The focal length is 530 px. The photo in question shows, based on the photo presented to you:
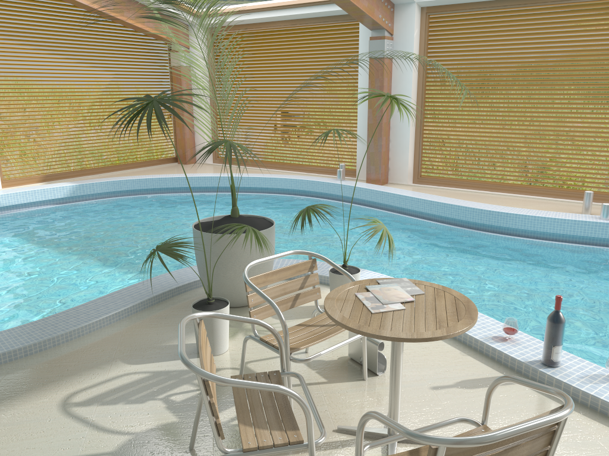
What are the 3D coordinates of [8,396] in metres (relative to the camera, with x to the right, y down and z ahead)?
(-1.69, 0.96, 3.00)

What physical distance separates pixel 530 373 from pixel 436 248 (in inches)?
139

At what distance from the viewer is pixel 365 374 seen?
3.14 m

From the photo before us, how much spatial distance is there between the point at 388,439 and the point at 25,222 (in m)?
7.53

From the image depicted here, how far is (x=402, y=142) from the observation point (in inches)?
368

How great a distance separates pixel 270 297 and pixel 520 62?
7.15 metres

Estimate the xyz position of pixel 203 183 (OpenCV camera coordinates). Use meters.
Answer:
(-1.95, -0.86, 10.12)

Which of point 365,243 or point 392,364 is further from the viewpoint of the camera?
point 365,243

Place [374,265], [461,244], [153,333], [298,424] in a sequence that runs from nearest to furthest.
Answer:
[298,424] → [153,333] → [374,265] → [461,244]

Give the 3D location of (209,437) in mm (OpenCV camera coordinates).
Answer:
(-476, 1052, 2646)

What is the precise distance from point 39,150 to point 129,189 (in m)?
8.10

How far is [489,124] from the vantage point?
8912 millimetres

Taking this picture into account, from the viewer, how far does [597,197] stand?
795 centimetres

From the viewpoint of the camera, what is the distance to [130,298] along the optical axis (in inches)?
165

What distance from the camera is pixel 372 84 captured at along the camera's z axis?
9.10 metres

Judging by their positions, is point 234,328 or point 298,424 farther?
point 234,328

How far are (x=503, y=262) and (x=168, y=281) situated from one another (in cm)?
379

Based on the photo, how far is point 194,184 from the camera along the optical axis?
33.2 feet

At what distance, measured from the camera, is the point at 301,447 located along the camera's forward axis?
2.04 metres

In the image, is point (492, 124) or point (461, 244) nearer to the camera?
point (461, 244)

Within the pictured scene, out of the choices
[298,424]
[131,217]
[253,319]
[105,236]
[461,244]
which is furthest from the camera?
[131,217]

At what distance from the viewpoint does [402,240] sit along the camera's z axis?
696cm

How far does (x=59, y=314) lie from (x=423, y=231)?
4.95m
